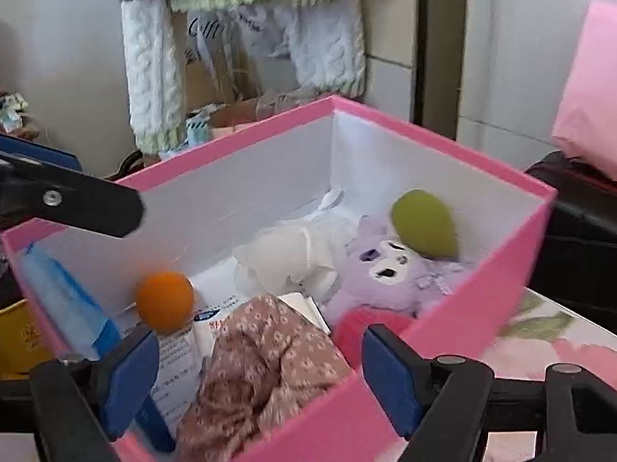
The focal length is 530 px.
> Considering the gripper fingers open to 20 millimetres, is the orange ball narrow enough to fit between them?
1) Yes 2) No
2) No
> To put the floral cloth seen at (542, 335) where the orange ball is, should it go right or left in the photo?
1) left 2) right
1) left
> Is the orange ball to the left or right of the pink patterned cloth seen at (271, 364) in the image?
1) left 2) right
1) left
